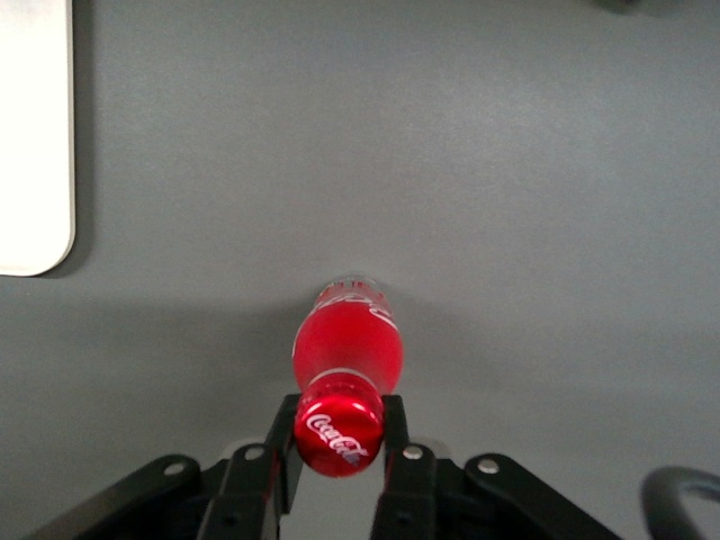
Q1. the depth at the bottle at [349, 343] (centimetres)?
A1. 16.8 centimetres, roughly.

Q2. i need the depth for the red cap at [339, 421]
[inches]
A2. It's roughly 4.8 inches from the lens.

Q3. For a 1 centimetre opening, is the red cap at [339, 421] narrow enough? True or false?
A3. false

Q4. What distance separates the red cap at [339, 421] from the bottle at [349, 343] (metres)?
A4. Straight line: 0.048 metres.

